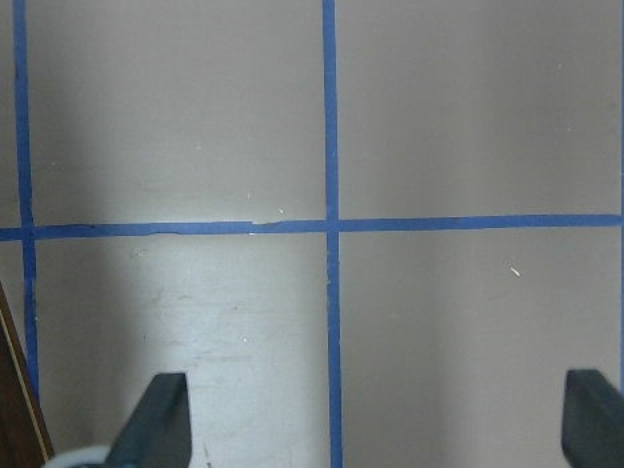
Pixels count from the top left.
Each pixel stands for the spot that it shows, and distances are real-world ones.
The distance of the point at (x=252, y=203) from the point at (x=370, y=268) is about 0.098 meters.
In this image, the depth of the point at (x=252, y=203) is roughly 0.455 meters.
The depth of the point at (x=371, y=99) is 0.454 meters.
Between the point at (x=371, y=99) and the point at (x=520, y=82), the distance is 0.111 meters.
